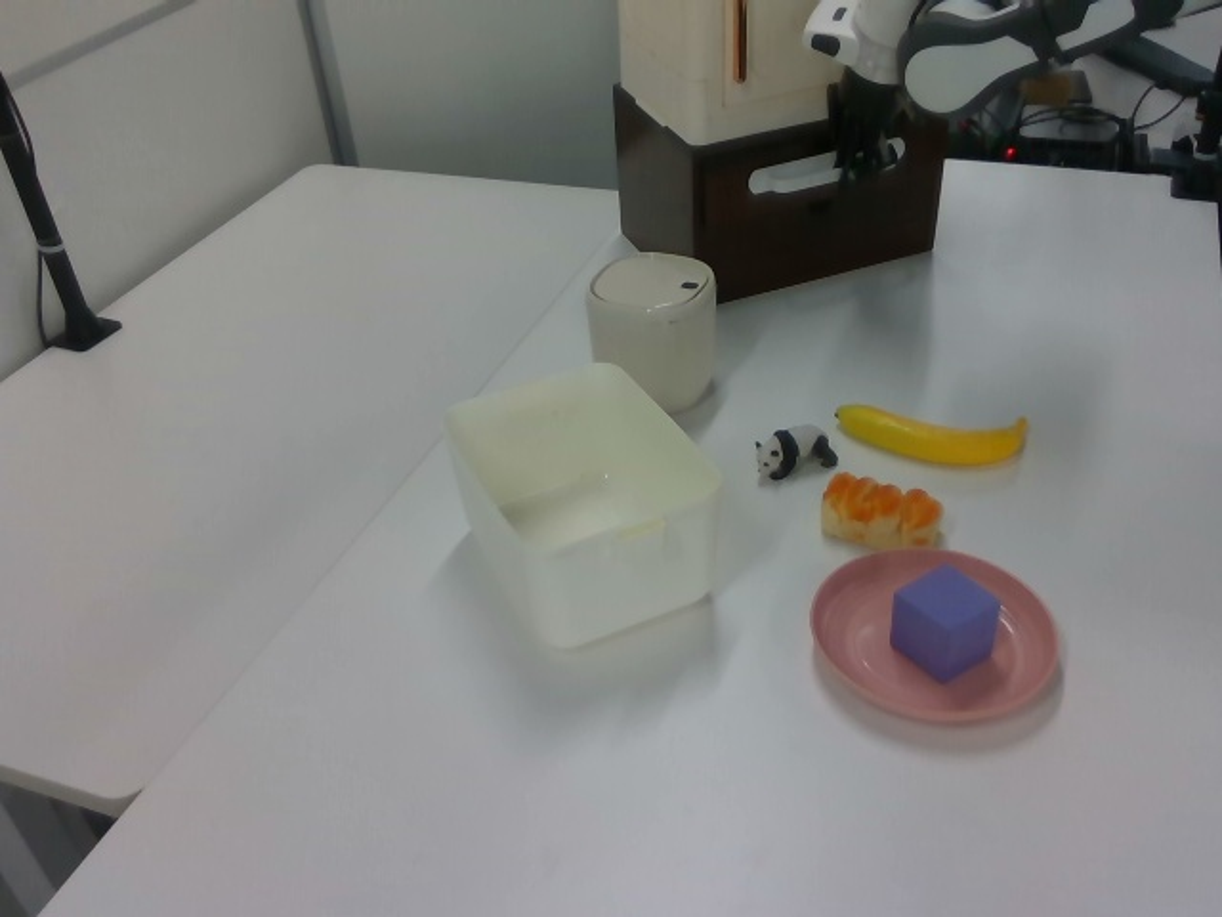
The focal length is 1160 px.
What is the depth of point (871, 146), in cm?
133.3
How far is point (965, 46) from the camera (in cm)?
104.4
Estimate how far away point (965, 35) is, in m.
1.041
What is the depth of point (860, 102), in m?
1.258
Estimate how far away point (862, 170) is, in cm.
133.3
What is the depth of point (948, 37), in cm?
105.1
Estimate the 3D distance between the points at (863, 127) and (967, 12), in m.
0.247
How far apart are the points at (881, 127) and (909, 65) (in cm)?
19.7
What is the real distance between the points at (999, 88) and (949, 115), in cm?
5.4
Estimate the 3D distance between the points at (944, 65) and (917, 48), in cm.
3.2
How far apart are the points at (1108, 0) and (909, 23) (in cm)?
23.2
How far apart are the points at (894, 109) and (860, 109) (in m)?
0.037
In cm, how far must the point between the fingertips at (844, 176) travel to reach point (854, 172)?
3.8
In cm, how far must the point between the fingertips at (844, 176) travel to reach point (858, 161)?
5.5
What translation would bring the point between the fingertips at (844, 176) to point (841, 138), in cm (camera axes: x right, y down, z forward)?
-1.3, -3.5, -4.2
